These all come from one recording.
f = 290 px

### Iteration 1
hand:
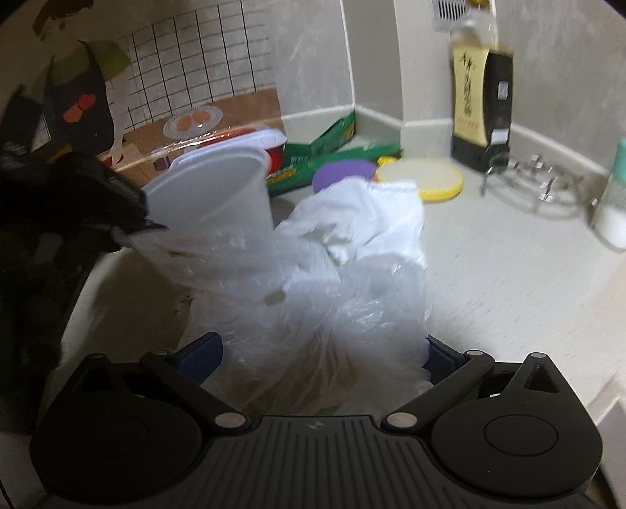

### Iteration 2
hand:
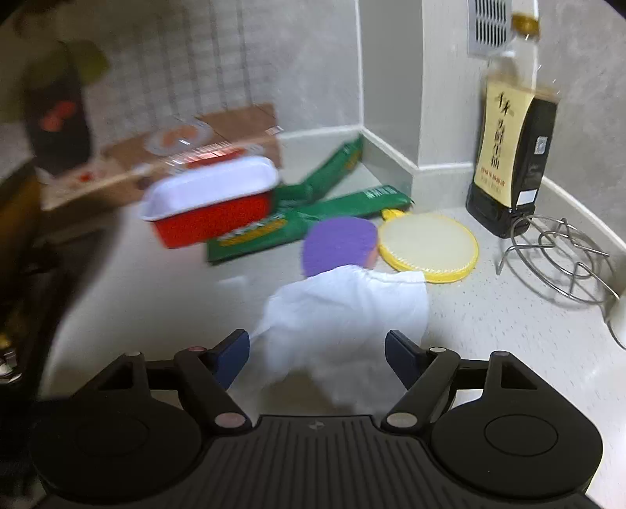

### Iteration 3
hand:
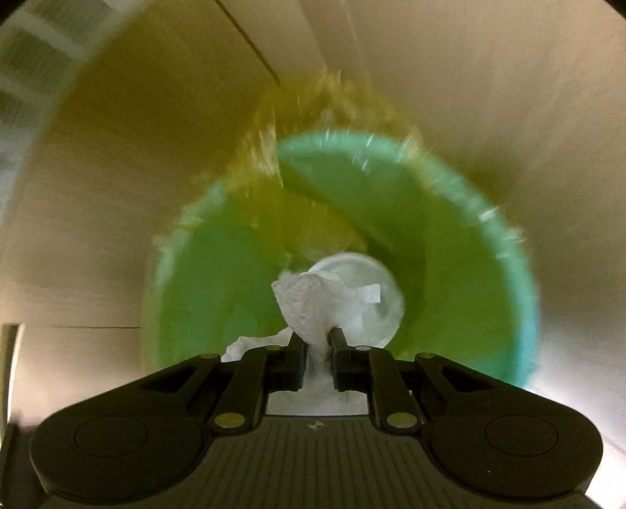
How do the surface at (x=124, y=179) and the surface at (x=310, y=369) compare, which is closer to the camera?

The surface at (x=310, y=369).

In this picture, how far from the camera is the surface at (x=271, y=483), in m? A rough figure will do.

0.04 m.

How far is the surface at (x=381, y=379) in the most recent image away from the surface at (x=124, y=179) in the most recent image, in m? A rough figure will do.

0.20 m.

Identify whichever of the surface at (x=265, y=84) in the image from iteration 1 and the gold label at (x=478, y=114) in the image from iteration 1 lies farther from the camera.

The surface at (x=265, y=84) in the image from iteration 1.

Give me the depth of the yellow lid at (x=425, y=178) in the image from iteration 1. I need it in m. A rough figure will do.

0.32 m.

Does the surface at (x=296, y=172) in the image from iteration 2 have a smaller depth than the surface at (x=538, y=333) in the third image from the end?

No.

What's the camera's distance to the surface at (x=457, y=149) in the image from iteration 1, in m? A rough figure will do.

0.38 m.

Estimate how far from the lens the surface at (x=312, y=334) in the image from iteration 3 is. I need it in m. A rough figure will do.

0.11 m.

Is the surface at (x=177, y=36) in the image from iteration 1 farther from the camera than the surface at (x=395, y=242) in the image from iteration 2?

Yes.

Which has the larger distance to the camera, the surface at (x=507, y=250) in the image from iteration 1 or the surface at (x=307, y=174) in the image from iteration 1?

The surface at (x=307, y=174) in the image from iteration 1.

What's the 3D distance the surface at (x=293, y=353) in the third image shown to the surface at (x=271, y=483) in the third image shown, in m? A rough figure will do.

0.06 m.

